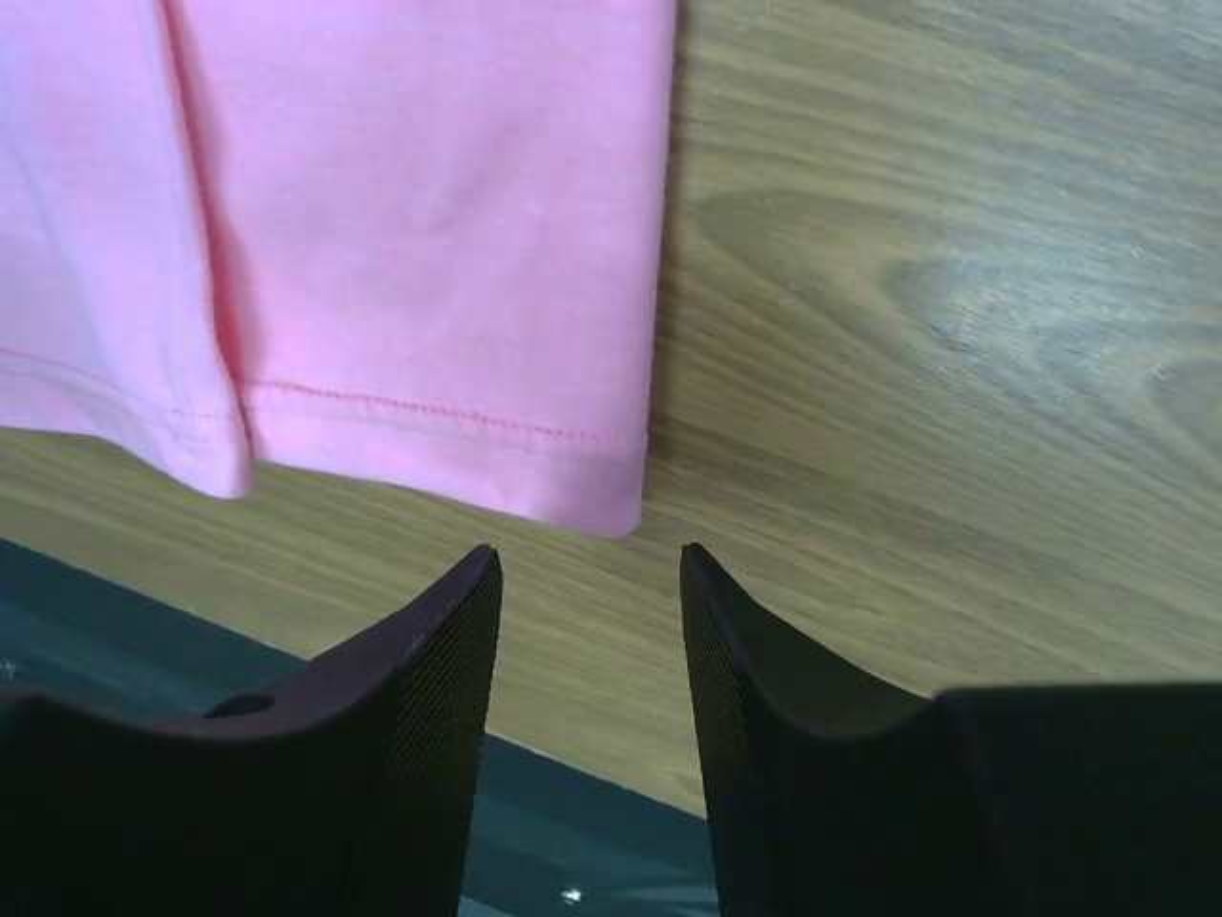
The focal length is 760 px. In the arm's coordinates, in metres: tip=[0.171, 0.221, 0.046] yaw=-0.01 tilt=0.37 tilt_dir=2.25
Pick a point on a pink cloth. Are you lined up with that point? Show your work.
Pink cloth: at (340, 237)
Where the gripper would land: (609, 509)
Gap right in the picture ≈ -0.058 m
Gap up in the picture ≈ 0.052 m
Picture right, in the arm's axes = (cos(yaw), sin(yaw)) = (cos(-0.01), sin(-0.01)) = (1.000, -0.010)
Picture up, in the arm's axes = (-sin(yaw), cos(yaw)) = (0.010, 1.000)
Move = gap right × picture right + gap up × picture up = -0.058 × (1.000, -0.010) + 0.052 × (0.010, 1.000) = (-0.057, 0.053) m
Target = tip + move = (0.171, 0.221) + (-0.057, 0.053) = (0.114, 0.274) m
Distance to move = √((-0.057)² + 0.053²) = 0.078 m
Lined up (within 0.02 m)? 0.078 ≥ 0.02, so no
